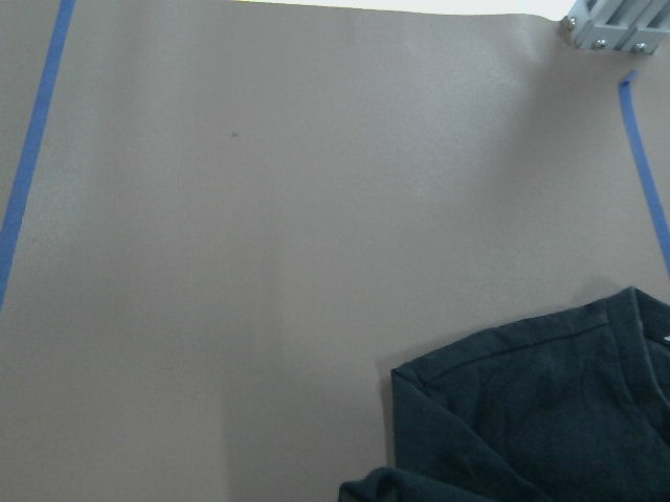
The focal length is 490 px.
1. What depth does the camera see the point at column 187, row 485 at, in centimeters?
Roughly 23.3 centimeters.
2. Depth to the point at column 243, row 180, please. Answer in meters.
I'd estimate 0.298 meters.
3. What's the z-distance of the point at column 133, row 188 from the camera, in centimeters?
The point at column 133, row 188 sits about 28.9 centimeters away.
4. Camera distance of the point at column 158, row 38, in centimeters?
Approximately 33.3 centimeters.
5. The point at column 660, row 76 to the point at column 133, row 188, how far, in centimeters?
About 38.2 centimeters.
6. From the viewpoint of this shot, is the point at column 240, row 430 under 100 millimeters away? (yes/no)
no
